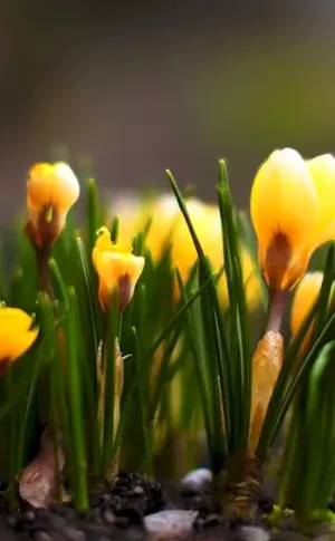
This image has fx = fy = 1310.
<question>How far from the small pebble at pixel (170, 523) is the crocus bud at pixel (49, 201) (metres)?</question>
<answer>0.11 m</answer>
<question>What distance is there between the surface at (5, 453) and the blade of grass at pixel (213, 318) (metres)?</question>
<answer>0.08 m</answer>
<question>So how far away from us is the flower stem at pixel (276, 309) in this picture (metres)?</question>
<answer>0.43 m</answer>
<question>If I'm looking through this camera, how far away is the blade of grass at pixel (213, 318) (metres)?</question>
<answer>0.41 m</answer>
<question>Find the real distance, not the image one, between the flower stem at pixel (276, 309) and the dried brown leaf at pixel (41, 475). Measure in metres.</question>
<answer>0.09 m</answer>
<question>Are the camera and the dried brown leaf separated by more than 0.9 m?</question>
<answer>no</answer>
